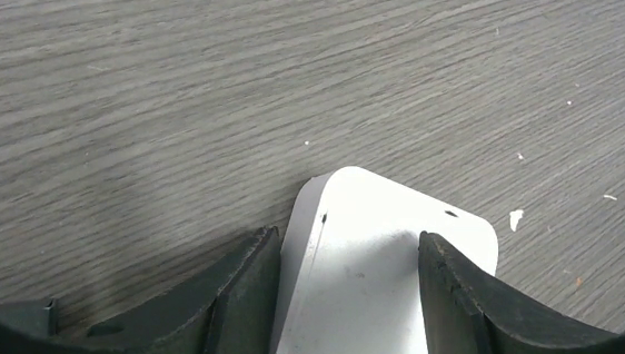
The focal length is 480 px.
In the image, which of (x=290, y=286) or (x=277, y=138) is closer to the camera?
(x=290, y=286)

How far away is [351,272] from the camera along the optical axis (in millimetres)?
138

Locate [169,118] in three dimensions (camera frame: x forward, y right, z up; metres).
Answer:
(0.147, -0.042, 0.017)

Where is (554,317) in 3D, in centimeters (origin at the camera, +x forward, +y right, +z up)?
(7.7, 4.1, -2.4)

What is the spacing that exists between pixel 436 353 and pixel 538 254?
0.11 meters

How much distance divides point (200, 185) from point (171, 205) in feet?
0.03

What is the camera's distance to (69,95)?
138 millimetres

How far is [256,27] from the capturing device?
0.16 metres

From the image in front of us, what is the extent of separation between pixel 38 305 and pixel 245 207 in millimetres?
60

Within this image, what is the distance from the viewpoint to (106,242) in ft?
0.45

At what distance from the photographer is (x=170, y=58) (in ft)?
0.49

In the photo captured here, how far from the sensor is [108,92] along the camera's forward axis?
0.14 m

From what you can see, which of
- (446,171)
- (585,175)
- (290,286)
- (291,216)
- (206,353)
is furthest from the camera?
(585,175)

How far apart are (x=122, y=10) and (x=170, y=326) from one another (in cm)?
10.5

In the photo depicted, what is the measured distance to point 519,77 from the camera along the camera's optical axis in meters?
0.21

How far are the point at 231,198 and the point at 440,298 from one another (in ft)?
0.24

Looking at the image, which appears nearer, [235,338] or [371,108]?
[235,338]

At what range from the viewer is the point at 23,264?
5.03 inches

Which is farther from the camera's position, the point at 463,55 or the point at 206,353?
the point at 463,55

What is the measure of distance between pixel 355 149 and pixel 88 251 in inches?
3.48

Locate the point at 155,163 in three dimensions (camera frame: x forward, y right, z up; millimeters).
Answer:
(143, -45, 4)

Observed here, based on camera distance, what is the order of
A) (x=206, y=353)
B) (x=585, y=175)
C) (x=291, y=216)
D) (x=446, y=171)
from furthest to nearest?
(x=585, y=175), (x=446, y=171), (x=291, y=216), (x=206, y=353)

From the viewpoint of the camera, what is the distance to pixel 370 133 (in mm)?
173
